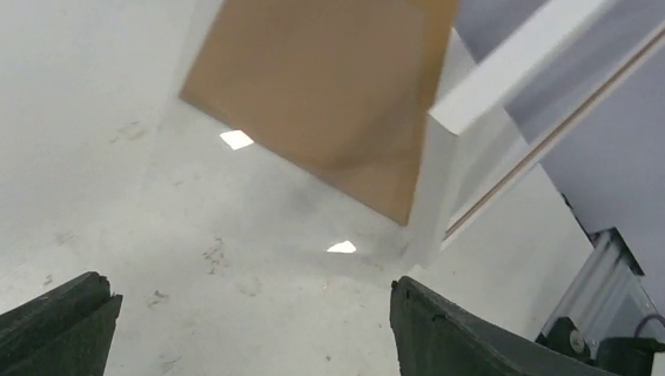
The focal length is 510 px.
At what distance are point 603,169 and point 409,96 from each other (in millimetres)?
346

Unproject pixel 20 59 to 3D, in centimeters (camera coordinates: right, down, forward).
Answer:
(-27.9, -11.6, 43.0)

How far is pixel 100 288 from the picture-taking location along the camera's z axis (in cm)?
13.0

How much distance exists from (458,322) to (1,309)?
1.291 feet

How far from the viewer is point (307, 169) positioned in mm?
569

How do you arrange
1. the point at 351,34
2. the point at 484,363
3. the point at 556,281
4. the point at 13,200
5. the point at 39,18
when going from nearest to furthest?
the point at 484,363
the point at 13,200
the point at 39,18
the point at 351,34
the point at 556,281

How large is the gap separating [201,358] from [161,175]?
177 mm

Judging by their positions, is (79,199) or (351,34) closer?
(79,199)

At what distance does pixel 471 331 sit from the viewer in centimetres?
10.0

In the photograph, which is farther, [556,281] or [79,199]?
[556,281]

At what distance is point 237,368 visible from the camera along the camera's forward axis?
0.462 metres

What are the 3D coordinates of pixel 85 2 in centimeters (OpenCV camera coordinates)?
(-24.1, -18.1, 48.0)

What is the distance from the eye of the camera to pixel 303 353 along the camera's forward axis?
1.655 feet

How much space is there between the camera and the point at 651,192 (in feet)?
2.625

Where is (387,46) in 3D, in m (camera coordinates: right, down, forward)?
(0.068, -0.184, 0.696)

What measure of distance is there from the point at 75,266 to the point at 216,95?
227 mm

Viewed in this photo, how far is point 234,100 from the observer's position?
54.2 centimetres

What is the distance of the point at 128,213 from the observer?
44.5cm

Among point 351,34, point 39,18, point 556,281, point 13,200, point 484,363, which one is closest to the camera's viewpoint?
point 484,363

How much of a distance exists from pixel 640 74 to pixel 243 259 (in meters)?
0.585

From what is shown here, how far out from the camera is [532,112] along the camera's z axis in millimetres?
829

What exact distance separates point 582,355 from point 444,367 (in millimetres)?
732

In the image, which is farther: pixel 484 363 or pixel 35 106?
pixel 35 106
